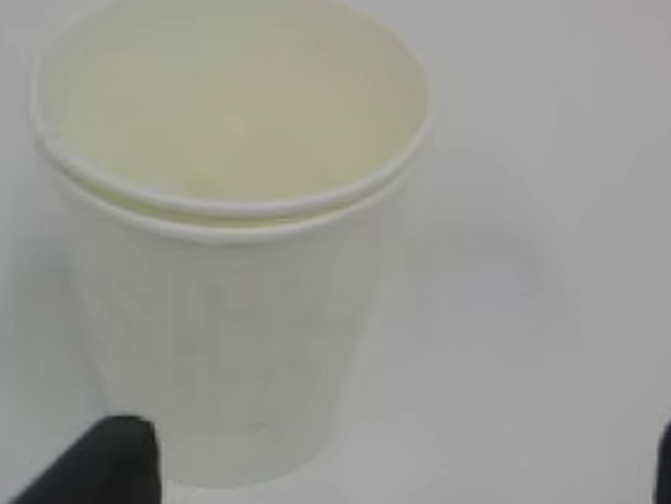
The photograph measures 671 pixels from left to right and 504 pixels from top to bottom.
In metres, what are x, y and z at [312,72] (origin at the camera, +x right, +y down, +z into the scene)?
(-0.005, -0.036, 0.232)

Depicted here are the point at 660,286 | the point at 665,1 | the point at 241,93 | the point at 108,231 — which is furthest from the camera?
the point at 665,1

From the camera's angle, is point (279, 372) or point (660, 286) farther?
point (660, 286)

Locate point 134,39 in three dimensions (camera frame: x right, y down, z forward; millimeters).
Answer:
(-38, -41, 223)

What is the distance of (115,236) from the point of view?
0.191m

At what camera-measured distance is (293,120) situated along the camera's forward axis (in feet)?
0.779

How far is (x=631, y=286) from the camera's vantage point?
0.963 ft

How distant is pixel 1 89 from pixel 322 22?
0.141 metres

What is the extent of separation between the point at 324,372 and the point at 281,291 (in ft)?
0.110

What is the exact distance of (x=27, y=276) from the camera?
28.1cm

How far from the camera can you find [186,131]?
0.767ft

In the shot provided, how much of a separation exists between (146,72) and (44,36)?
0.142 m

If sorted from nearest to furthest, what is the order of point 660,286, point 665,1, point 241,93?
point 241,93 < point 660,286 < point 665,1

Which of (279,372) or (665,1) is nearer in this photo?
(279,372)

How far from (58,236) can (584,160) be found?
5.76 inches

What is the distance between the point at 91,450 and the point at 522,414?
166 mm

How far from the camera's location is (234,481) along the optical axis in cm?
24.1

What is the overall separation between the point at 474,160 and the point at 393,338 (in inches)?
2.93

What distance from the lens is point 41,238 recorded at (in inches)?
11.44

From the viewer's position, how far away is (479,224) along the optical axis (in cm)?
30.7

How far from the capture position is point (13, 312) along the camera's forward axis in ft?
0.892

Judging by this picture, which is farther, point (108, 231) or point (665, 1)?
point (665, 1)

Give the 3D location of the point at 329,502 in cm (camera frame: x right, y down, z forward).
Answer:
(-0.1, 5.1, 24.0)
